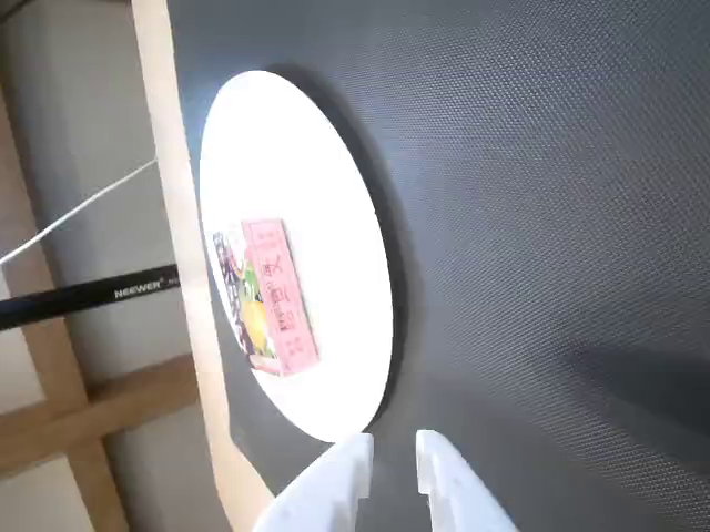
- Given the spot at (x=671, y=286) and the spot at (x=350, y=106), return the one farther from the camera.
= spot at (x=350, y=106)
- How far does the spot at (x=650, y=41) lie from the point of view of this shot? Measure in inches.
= 4.0
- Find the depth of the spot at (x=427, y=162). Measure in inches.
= 6.1
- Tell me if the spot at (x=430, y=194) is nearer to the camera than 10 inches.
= yes
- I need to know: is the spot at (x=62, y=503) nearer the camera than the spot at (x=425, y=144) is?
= no
